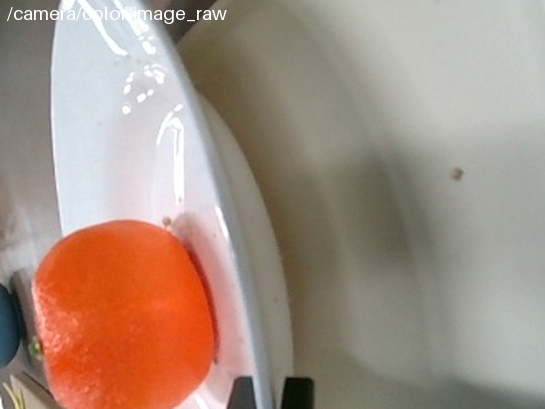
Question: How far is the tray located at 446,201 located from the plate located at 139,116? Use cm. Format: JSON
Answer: {"estimate_cm": 13.1}

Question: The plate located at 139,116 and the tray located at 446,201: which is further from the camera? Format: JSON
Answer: {"estimate": "plate"}

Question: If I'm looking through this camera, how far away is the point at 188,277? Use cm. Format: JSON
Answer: {"estimate_cm": 21.4}

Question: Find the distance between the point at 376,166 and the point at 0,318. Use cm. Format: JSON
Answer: {"estimate_cm": 76.5}

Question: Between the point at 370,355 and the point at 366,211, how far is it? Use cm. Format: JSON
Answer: {"estimate_cm": 4.3}

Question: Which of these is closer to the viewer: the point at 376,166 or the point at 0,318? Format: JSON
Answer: {"estimate": "point at 376,166"}

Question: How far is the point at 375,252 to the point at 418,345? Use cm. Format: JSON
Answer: {"estimate_cm": 2.7}

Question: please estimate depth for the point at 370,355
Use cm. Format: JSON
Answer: {"estimate_cm": 18.5}

